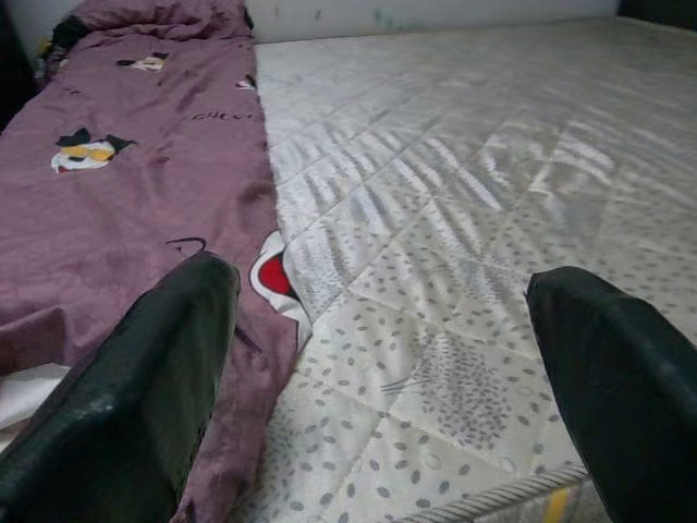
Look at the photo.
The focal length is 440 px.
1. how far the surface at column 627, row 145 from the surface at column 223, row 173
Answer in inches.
23.8
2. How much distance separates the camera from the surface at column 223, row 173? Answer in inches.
22.5
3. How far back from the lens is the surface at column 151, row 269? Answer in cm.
27.2
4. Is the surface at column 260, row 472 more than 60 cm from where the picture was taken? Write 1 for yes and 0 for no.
0
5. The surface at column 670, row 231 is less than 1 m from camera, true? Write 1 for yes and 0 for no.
1
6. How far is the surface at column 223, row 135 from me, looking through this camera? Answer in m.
0.691
